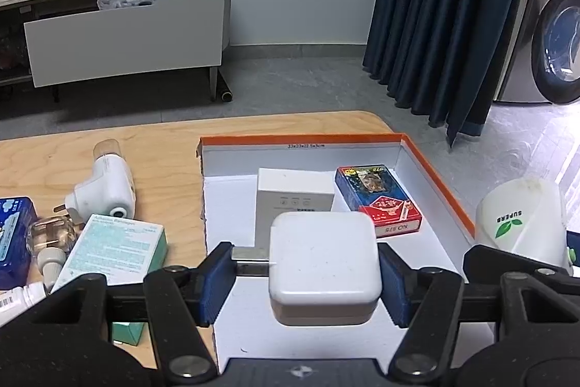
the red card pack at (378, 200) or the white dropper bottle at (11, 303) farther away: red card pack
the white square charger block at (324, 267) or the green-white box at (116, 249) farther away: green-white box
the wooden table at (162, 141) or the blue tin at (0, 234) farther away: wooden table
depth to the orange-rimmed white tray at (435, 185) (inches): 12.4
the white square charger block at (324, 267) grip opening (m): 0.037
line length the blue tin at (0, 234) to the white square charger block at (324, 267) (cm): 25.7
